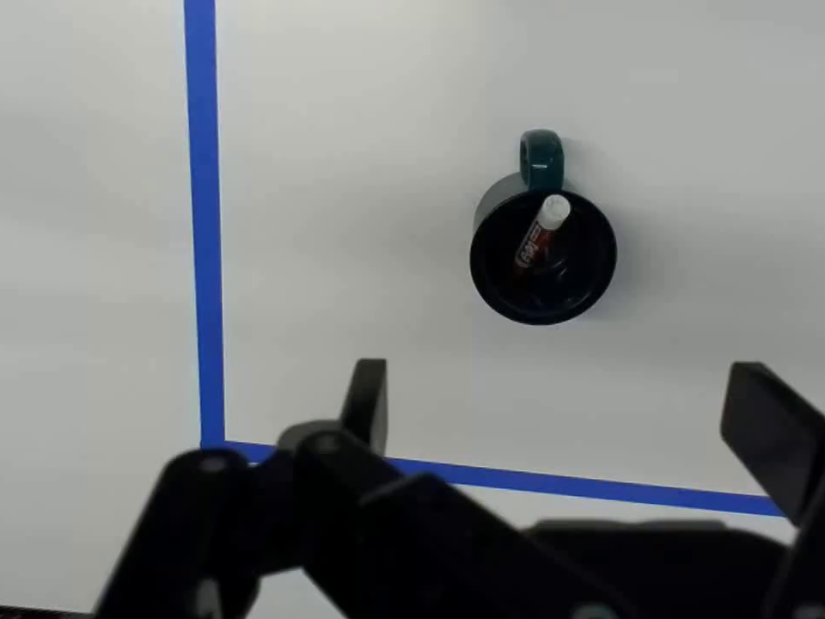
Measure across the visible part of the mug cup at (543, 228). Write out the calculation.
Physical size: about 9.6 cm
Edge pixels: (470, 271), (590, 201)
Size in the image = sqrt((590 - 470)^2 + (271 - 201)^2) = 139 px
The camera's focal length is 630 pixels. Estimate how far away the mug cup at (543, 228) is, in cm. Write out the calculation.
Depth = focal length * physical size / size in the image = 630 * 9.6 / 139 = 43.5 cm
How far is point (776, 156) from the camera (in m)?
0.50
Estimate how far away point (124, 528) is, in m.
0.69
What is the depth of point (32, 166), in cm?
52.7
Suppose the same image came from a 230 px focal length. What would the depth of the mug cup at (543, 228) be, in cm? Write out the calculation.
Depth = focal length * physical size / size in the image = 230 * 9.6 / 139 = 15.9 cm
